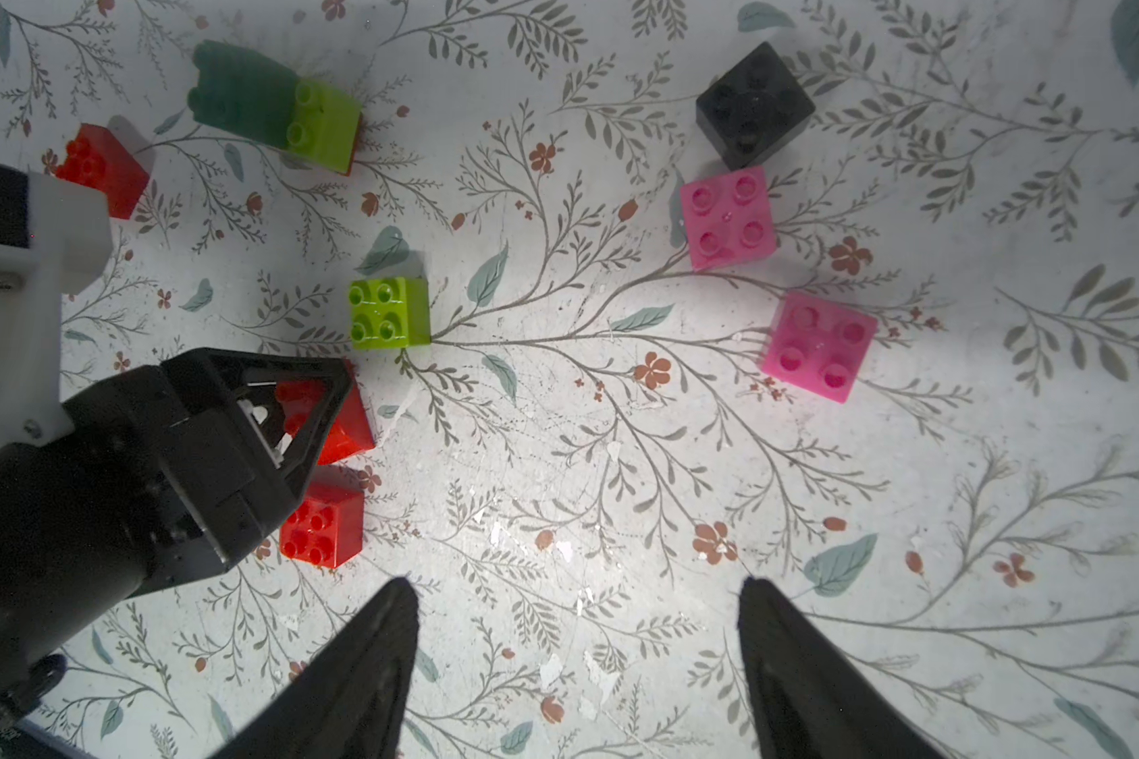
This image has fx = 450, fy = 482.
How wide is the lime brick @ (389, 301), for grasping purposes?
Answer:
Maybe 36 mm.
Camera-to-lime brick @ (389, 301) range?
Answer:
Estimated at 213 mm.
